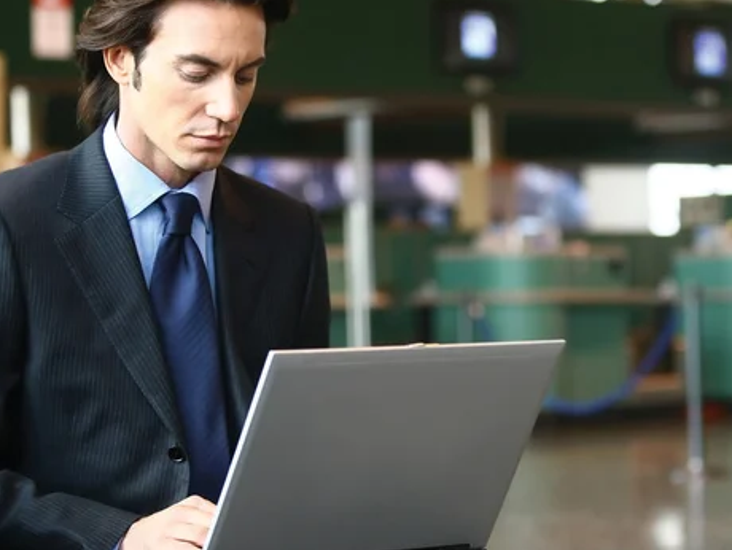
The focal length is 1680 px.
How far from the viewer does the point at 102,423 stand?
2.07 meters

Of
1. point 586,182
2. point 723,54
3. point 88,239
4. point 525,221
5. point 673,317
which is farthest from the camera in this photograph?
point 586,182

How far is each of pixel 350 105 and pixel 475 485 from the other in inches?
385

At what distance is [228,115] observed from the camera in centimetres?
207

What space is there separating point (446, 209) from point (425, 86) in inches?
223

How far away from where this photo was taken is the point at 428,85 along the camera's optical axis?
11.4 metres

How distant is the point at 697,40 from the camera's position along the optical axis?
12.6 metres

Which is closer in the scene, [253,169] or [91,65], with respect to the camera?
[91,65]

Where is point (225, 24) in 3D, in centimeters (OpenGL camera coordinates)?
(-17, 31, -206)

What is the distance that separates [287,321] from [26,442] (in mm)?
409

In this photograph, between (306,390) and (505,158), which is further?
(505,158)

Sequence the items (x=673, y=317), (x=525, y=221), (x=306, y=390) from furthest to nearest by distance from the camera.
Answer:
(x=525, y=221), (x=673, y=317), (x=306, y=390)

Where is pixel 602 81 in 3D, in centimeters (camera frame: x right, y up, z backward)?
(172, 141, -1223)

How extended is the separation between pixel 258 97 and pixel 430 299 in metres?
1.77

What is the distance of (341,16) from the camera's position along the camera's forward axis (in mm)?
11040

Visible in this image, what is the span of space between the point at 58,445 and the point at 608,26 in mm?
10574

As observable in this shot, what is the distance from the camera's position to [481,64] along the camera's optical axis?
1153 cm

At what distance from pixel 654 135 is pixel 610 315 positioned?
5.76m

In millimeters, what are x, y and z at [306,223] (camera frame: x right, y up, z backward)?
(-86, 75, -2424)

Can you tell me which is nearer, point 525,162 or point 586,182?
point 525,162

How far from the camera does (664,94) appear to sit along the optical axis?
41.2 ft

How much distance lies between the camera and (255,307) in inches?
88.9

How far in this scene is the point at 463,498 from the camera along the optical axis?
1.99m
